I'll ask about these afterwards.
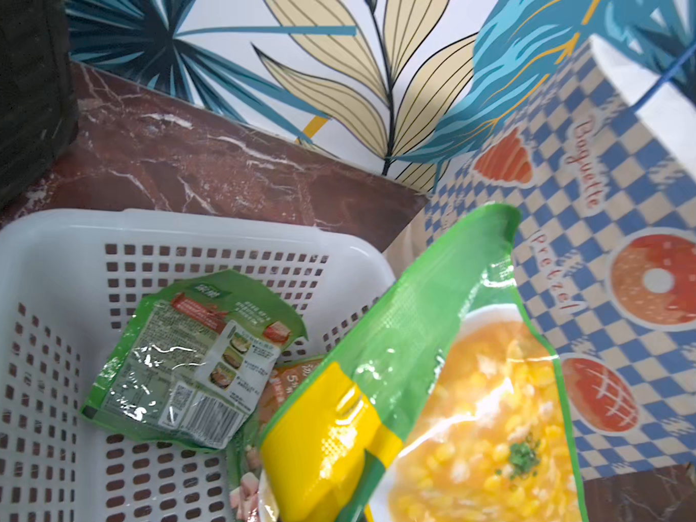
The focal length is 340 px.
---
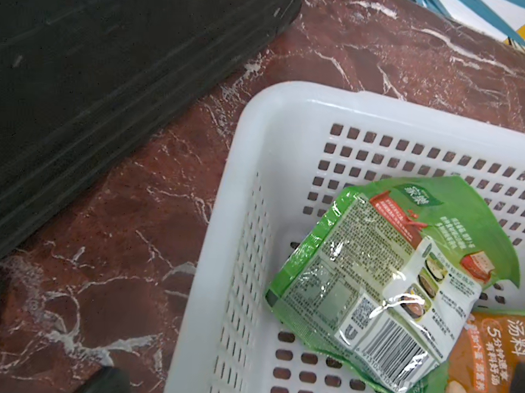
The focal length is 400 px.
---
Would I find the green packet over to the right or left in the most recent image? right
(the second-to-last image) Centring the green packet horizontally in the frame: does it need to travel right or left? right
